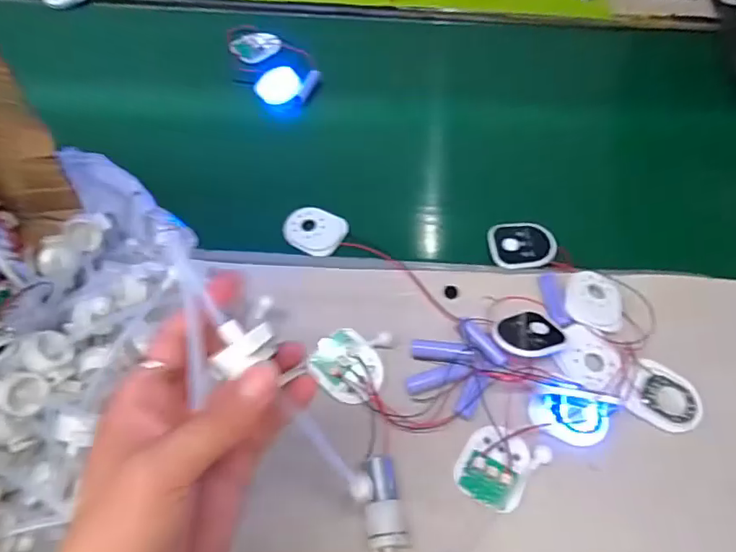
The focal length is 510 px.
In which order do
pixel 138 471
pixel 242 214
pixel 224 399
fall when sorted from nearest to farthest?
pixel 138 471, pixel 224 399, pixel 242 214

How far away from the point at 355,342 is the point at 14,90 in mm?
299

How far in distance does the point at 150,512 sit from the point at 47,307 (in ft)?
0.75

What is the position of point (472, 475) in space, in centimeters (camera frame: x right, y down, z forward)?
(7.5, 14.3, 36.9)

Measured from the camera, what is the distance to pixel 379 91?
0.73 m

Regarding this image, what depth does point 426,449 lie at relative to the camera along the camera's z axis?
40.0 cm

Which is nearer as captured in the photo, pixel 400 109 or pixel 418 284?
pixel 418 284

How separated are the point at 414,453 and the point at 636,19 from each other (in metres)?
0.67

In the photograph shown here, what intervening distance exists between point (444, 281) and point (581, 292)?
118 mm

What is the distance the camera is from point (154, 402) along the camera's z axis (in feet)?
0.78

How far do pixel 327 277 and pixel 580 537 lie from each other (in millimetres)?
272

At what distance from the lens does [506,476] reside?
0.37 metres

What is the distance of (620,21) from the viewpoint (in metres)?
0.71

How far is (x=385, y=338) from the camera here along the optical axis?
42.0 centimetres

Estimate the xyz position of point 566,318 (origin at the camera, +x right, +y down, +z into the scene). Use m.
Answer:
(0.166, 0.035, 0.430)

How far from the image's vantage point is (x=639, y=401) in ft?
1.32

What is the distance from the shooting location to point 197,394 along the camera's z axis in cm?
23.3

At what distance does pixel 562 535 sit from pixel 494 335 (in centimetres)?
14.9

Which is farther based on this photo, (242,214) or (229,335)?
(242,214)

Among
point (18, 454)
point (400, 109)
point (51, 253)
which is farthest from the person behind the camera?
point (400, 109)

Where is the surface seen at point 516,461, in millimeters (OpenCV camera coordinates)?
(109, 136, 378)

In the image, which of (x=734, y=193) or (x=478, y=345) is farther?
(x=734, y=193)

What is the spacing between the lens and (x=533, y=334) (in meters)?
0.41
